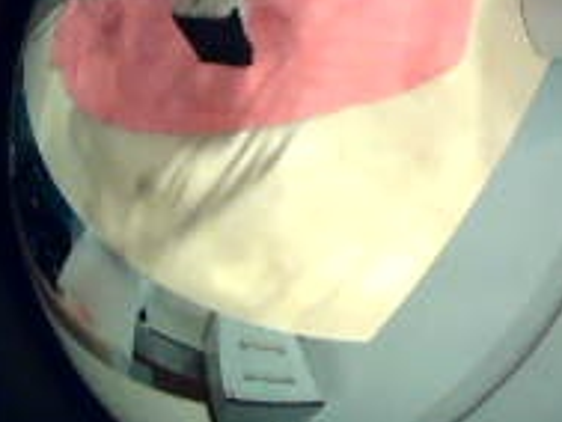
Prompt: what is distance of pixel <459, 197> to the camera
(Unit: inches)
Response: 8.9

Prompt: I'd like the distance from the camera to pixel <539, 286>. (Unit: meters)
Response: 0.335

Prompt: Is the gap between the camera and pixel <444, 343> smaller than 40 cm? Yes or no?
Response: No

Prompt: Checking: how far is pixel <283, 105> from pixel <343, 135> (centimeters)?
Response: 5.8

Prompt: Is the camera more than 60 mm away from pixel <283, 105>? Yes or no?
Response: Yes

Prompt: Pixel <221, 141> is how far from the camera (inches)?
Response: 7.0

